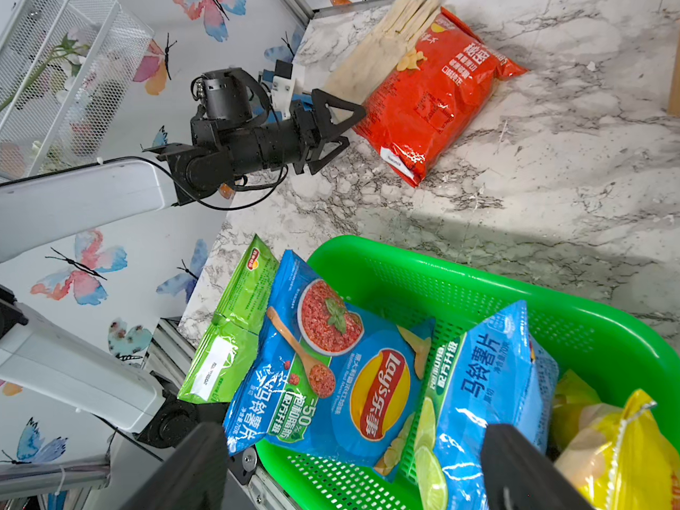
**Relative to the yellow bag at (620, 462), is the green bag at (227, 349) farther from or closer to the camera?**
farther

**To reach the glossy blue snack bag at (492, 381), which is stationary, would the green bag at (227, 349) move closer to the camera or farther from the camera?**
closer

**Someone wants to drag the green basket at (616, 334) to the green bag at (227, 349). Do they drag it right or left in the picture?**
left

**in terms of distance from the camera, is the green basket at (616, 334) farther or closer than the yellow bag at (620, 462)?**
farther

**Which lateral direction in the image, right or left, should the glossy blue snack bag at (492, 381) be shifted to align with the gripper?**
left

